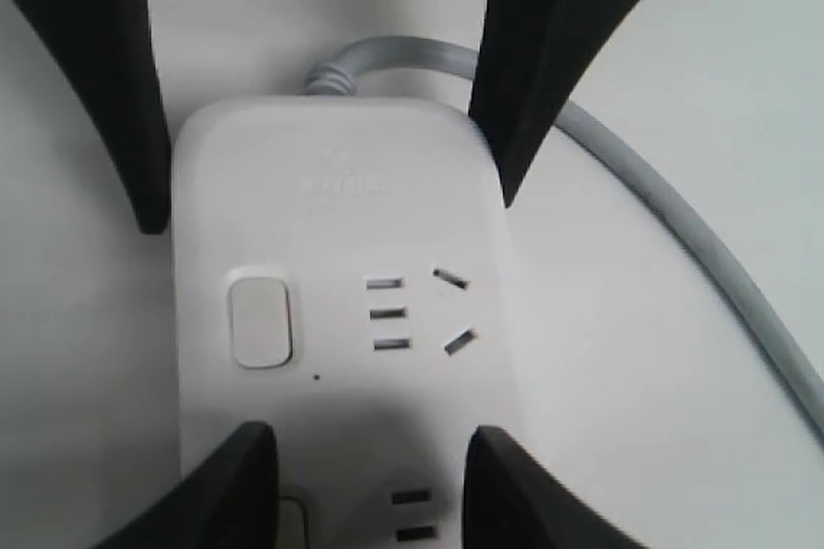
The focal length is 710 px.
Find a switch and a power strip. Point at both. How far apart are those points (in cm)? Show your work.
Switch: pixel (258, 298), depth: about 13.6 cm
Power strip: pixel (342, 244), depth: about 14.2 cm
Gap in the image plane: about 1.9 cm
Depth gap = 14.2 - 13.6 = 0.6 cm
Distance = sqrt(gap in the image plane^2 + depth gap^2) = sqrt(1.9^2 + 0.6^2) = 2.0 cm
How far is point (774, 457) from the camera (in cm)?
18.1
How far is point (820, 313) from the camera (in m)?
0.193
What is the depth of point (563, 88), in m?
0.142
